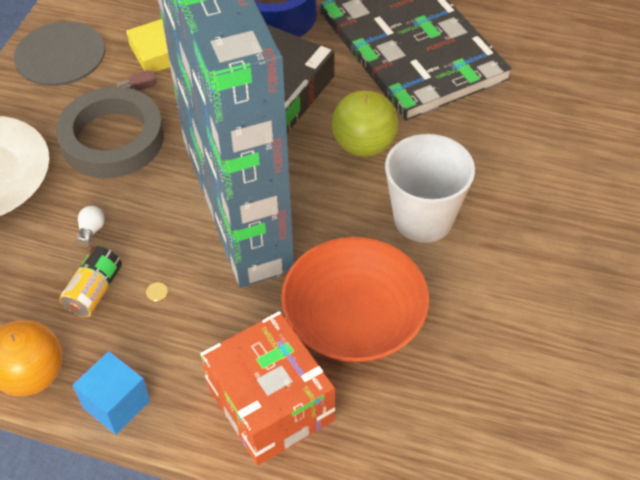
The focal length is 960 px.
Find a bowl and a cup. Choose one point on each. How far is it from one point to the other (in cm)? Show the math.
Bowl: pixel (355, 299), depth ≈ 91.5 cm
Cup: pixel (427, 178), depth ≈ 97.2 cm
Difference across the image ≈ 14.0 cm
Depth difference = 97.2 - 91.5 = 5.7 cm
Straight-line distance = sqrt(difference across the image^2 + depth difference^2) = sqrt(14.0^2 + 5.7^2) = 15.1 cm
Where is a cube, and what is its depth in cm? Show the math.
Location: (112, 392)
Edge pixels: (89, 369), (135, 415)
Size in pixels = sqrt((135 - 89)^2 + (415 - 369)^2) = 65 px
Actual size ≈ 5.8 cm
Distance from the camera = focal length * actual size / size in pixels = 960 * 5.8 / 65 = 85.7 cm
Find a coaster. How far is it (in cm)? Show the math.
Location: (59, 53)
Edge pixels: (14, 54), (104, 54)
Size in pixels = 104 - 14 = 90 px
Actual size ≈ 10.5 cm
Distance from the camera = focal length * actual size / size in pixels = 960 * 10.5 / 90 = 112.0 cm
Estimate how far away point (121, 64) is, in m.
1.11
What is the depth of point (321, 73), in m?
1.06
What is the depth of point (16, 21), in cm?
247.4
